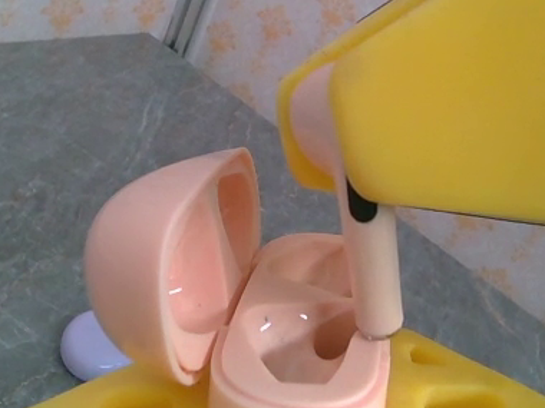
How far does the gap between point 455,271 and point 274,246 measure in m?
0.584

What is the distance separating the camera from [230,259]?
81 millimetres

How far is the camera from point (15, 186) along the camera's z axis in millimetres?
454

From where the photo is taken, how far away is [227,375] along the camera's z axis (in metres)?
0.061

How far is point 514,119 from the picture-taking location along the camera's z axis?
5.0 cm

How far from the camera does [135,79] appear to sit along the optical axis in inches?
26.44

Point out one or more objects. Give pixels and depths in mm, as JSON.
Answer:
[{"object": "pale pink charging case", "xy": [299, 385], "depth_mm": 61}, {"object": "lilac case", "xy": [95, 345], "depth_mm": 354}]

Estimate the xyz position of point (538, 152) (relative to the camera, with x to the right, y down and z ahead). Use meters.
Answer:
(0.024, -0.005, 0.050)

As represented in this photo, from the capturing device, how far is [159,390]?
70 mm

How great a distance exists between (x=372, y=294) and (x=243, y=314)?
17mm

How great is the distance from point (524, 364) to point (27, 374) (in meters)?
0.444

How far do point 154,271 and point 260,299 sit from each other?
0.070 ft

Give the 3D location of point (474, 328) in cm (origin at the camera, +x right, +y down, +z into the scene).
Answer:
(20.0, 12.3, 56.4)

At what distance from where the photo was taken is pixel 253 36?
2.557ft

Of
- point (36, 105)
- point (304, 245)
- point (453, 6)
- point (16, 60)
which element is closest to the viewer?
point (453, 6)

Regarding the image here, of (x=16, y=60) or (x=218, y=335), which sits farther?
(x=16, y=60)

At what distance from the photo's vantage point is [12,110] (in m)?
0.525

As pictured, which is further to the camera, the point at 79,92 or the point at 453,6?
the point at 79,92
